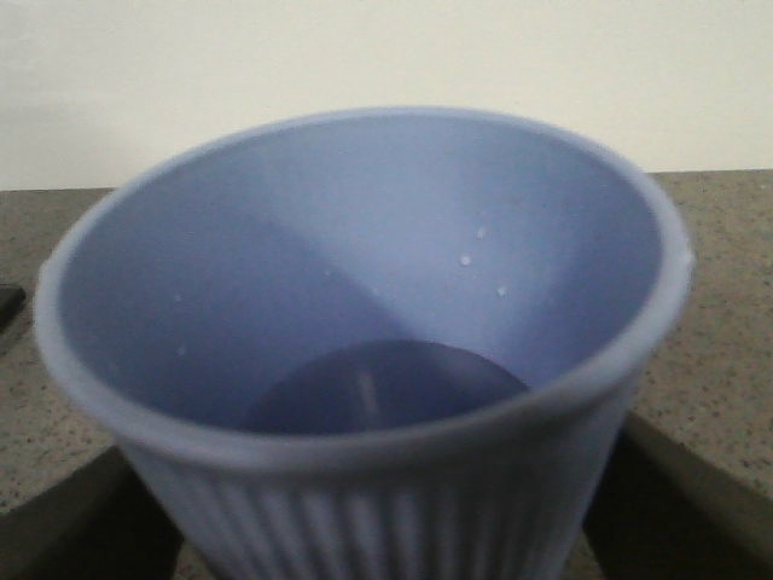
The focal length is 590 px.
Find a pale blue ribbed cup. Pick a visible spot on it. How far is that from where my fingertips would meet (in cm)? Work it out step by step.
Where the fingertips would meet: at (394, 438), depth ≈ 11.7 cm
Pale blue ribbed cup: at (186, 295), depth ≈ 9.3 cm
Ahead = object depth - fingertip depth = 9.3 - 11.7 = -2.4 cm
Right of the fingertips ≈ -3.3 cm
Down from the fingertips ≈ -2.9 cm
Total distance = sqrt(ahead^2 + right^2 + down^2) = sqrt((-2.4)^2 + (-3.3)^2 + (-2.9)^2) = 5.0 cm
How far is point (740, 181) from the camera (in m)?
0.30
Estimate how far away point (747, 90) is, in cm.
28.4
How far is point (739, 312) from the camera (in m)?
0.22
